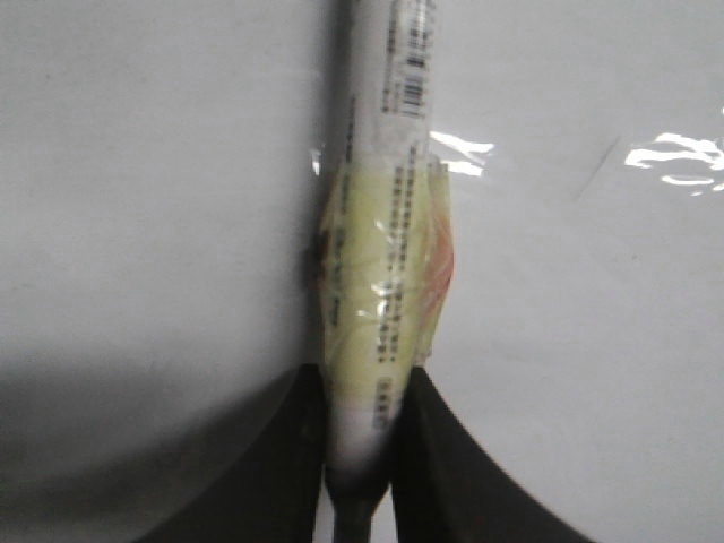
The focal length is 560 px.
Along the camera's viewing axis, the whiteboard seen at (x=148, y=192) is 12cm out.
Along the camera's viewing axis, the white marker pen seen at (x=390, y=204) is 10cm out.
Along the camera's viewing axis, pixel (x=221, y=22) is 11cm out.
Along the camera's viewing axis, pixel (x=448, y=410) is 10cm out.
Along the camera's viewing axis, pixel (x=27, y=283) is 12cm out.
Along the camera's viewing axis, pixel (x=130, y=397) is 13cm out.
